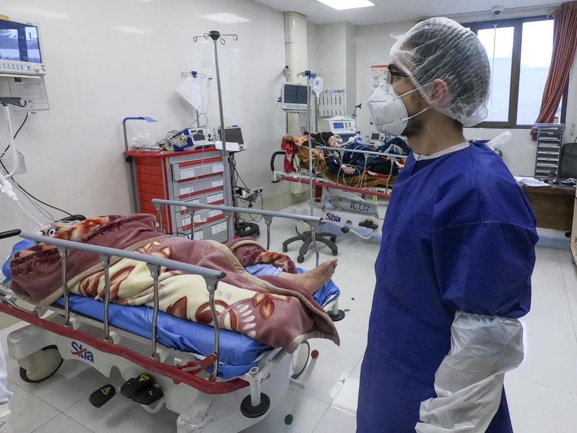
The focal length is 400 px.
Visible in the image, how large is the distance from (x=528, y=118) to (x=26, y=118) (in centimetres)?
599

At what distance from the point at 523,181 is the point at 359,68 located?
11.2 ft

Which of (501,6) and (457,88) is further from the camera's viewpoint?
(501,6)

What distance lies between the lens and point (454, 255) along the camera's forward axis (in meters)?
0.88

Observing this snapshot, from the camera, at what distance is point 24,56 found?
2.44m

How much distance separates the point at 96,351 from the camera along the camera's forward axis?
1.82m

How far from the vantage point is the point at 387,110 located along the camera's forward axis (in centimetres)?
111

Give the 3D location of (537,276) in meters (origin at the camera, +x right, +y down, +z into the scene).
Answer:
(2.11, 0.51, 3.39)

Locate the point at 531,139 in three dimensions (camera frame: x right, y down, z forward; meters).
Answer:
(3.35, -1.06, 5.52)

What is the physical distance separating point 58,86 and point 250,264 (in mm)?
2103

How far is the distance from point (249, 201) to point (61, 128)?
7.26 feet

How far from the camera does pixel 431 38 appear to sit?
1032 millimetres

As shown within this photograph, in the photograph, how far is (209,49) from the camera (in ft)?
13.9

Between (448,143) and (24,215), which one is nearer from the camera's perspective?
(448,143)

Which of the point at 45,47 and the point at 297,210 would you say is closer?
the point at 45,47

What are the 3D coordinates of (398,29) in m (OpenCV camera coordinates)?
(1.67, -2.84, 6.10)

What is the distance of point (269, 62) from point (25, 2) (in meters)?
2.96

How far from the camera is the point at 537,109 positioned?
18.3 feet

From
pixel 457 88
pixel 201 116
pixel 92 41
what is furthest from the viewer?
pixel 201 116

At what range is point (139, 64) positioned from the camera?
11.4 ft

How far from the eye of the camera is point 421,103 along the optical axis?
3.46 ft

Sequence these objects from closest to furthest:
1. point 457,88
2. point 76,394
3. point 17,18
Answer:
point 457,88 → point 76,394 → point 17,18

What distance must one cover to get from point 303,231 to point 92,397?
2743 mm
